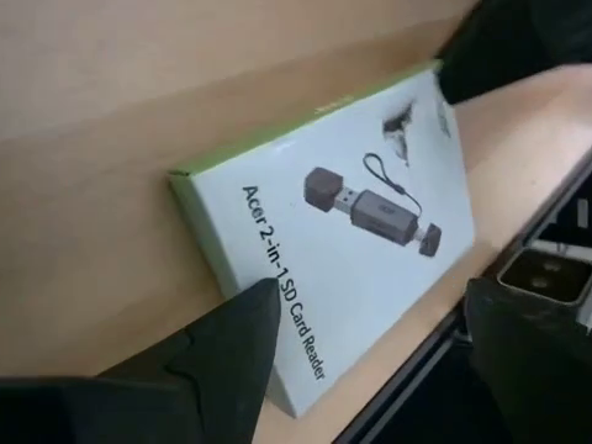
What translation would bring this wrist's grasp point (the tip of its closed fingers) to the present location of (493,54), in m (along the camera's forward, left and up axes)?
(0.024, -0.047, 0.078)

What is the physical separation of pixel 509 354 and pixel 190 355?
2.49 inches

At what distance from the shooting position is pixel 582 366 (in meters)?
0.058

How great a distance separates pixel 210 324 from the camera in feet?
0.253

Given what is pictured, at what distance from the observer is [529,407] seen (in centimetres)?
7.2

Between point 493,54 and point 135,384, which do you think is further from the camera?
point 493,54

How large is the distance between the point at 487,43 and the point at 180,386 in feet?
0.457

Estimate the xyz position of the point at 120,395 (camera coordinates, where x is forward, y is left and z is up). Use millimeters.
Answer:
(42, 18, -18)

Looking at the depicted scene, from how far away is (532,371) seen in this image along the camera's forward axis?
7.1cm

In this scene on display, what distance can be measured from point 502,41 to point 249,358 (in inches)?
5.02

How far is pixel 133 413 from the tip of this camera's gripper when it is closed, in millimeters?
74

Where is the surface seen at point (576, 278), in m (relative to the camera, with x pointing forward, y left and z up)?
(0.212, -0.161, -0.032)

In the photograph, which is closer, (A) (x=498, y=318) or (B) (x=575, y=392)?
(B) (x=575, y=392)

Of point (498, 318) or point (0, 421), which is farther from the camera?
point (498, 318)

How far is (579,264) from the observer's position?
0.221 m

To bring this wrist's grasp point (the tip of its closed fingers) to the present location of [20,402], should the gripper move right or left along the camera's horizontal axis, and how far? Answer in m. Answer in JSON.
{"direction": "left", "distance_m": 0.046}

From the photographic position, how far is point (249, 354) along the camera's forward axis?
0.265 ft

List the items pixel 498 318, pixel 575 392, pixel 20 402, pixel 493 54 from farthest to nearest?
pixel 493 54
pixel 498 318
pixel 575 392
pixel 20 402

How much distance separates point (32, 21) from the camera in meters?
0.095

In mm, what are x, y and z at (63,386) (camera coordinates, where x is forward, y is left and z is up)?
(37, 20, -14)

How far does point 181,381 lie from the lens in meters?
0.058

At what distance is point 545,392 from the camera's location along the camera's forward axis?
67mm

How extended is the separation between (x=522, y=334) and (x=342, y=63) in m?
0.115

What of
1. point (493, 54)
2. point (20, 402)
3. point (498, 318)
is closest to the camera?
point (20, 402)

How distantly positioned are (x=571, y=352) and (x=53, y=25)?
12.6 centimetres

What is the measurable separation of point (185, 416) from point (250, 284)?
51 mm
